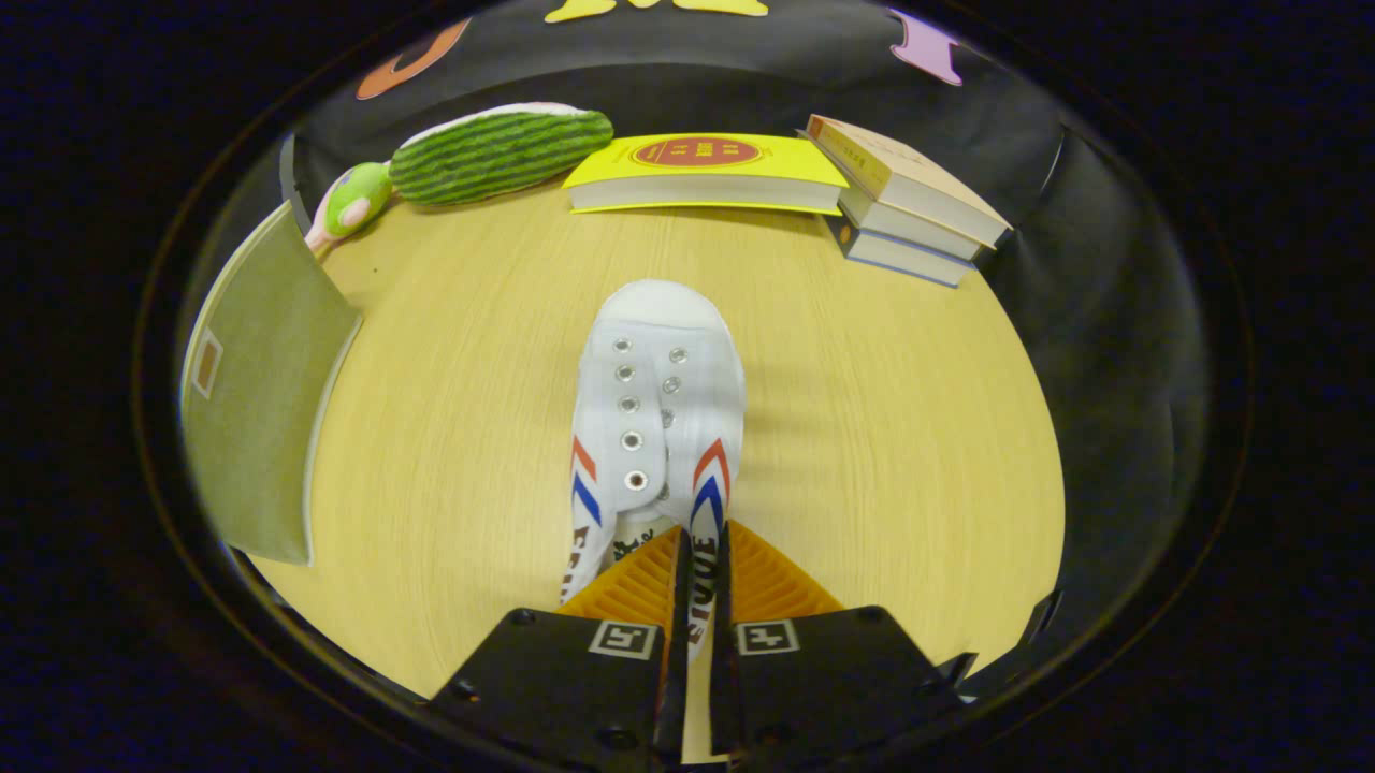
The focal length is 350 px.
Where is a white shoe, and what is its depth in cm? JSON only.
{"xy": [632, 506], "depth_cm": 13.3}
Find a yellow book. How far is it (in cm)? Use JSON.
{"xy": [661, 170], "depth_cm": 27.0}
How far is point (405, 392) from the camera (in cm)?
18.2
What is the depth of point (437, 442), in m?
0.17
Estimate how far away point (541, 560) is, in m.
0.15
